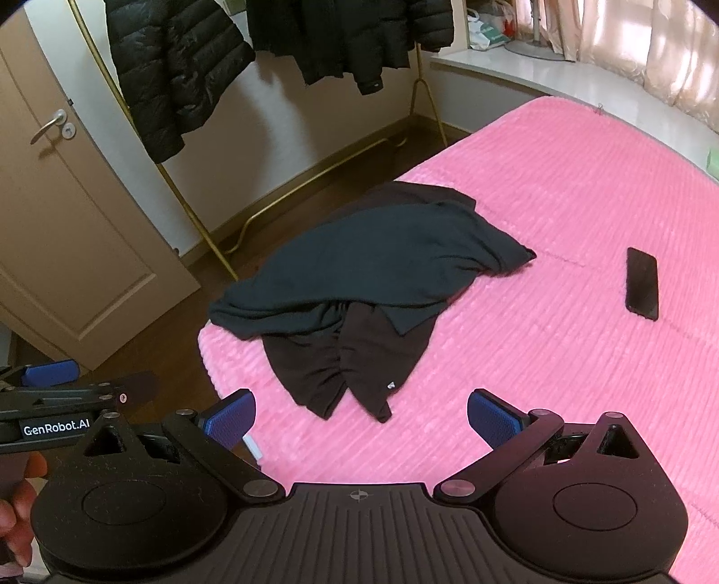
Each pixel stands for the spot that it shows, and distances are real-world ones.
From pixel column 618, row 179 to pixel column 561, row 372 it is 22.4 inches.
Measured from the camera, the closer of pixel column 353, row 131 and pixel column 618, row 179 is pixel column 618, row 179.
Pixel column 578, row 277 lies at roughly 19.1 inches from the camera.
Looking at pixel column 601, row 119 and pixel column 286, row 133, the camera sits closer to pixel column 601, row 119.
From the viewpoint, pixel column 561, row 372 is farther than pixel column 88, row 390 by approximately 11.7 inches.
